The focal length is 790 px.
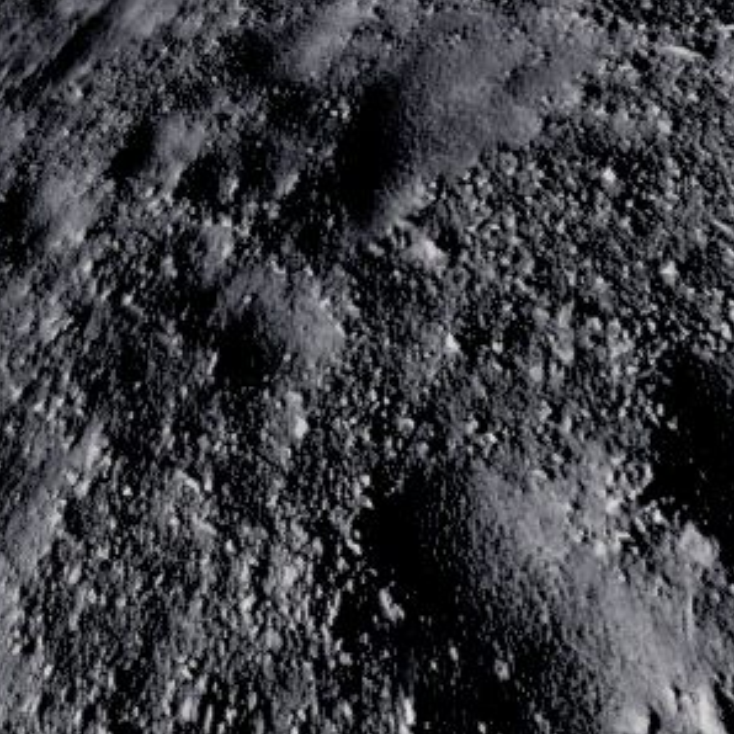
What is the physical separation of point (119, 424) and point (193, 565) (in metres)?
0.92

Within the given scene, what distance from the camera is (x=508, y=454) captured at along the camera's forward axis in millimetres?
3043

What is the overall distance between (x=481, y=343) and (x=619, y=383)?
56 centimetres

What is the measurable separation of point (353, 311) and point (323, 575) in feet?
3.98

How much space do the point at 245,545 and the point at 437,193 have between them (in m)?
1.93

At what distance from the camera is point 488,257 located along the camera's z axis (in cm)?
360

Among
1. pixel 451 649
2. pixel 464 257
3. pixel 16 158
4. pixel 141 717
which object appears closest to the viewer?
pixel 451 649

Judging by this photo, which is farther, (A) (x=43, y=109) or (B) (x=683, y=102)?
(A) (x=43, y=109)

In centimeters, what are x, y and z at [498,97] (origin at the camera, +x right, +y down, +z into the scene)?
(71, -148, 421)

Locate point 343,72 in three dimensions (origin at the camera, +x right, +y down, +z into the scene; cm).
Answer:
(-15, -194, 492)

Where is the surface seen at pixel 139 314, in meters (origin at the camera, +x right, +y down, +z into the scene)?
(-1.27, -0.31, 4.26)

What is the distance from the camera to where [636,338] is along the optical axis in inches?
123

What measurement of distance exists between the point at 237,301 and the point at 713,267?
85.5 inches

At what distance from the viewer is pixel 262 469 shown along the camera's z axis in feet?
11.1

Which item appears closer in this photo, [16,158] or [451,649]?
[451,649]

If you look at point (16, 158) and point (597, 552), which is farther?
point (16, 158)

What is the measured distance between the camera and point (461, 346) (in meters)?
3.38

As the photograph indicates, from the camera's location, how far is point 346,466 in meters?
3.26

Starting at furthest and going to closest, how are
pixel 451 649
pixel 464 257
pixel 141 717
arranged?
pixel 464 257 > pixel 141 717 > pixel 451 649

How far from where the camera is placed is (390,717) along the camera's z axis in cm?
270

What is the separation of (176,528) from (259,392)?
0.68m

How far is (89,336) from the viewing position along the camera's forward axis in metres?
4.31

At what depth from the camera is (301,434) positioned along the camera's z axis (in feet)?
11.2
